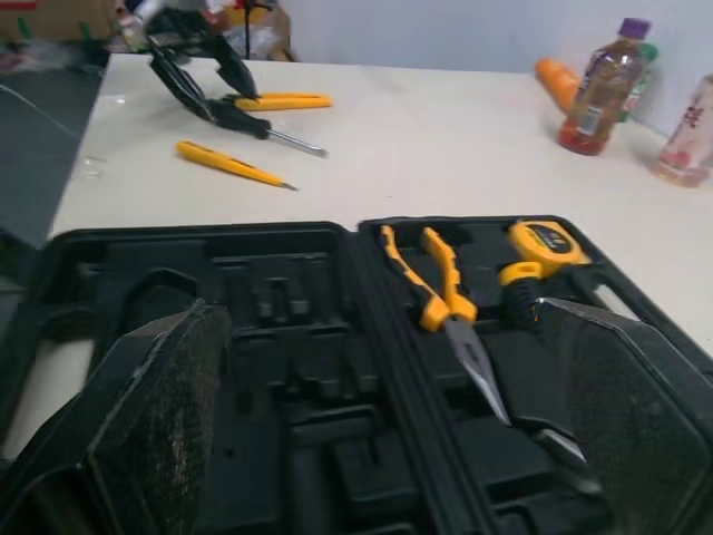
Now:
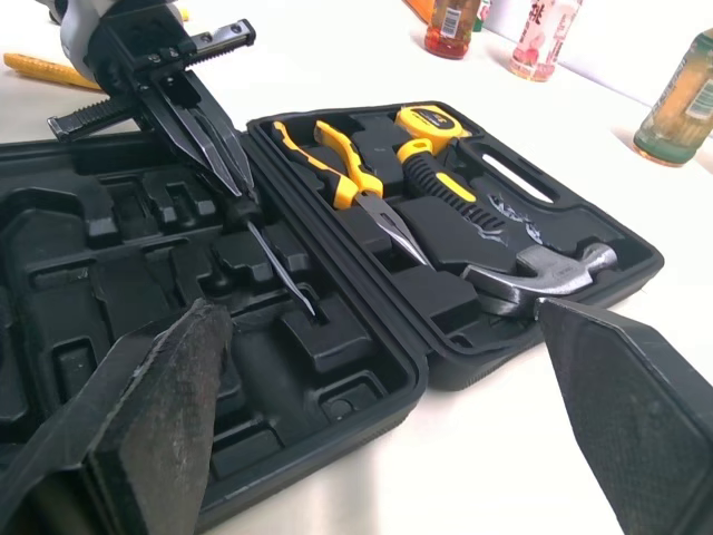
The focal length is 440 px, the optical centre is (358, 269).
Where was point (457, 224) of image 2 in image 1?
[547, 372]
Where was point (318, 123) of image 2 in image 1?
[426, 230]
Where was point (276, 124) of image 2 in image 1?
[385, 228]
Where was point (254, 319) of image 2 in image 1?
[312, 437]
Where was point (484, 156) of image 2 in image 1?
[599, 289]
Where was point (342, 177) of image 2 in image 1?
[434, 296]
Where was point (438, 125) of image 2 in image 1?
[553, 247]
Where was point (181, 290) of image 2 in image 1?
[252, 391]
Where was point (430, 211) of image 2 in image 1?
[521, 350]
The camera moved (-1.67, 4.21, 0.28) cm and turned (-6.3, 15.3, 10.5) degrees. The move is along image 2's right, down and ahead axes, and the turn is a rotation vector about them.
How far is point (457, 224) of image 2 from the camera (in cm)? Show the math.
In image 1: (547, 372)
Lens distortion: small
With the camera's turn undone = (547, 372) rotated by (6.3, -15.3, -10.5) degrees = (428, 294)
Parallax in y = 294 − 224 = 70 px
Pixels from centre = 294 − 269 = 25 px
Depth = (focal length × move down − pixels from centre × move ahead) ÷ parallax = (440 × 4.21 − 25 × 0.28) ÷ 70 = (1852.4 − 7) ÷ 70 = 1845.4 ÷ 70 = 26.4 cm
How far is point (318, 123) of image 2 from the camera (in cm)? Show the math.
In image 1: (426, 230)
Lens distortion: small
With the camera's turn undone = (426, 230) rotated by (6.3, -15.3, -10.5) degrees = (296, 180)
Parallax in y = 180 − 123 = 57 px
Pixels from centre = 180 − 269 = -89 px
Depth = (focal length × move down − pixels from centre × move ahead) ÷ parallax = (440 × 4.21 − (-89) × 0.28) ÷ 57 = (1852.4 − (-24.92)) ÷ 57 = 1877.32 ÷ 57 = 32.9 cm
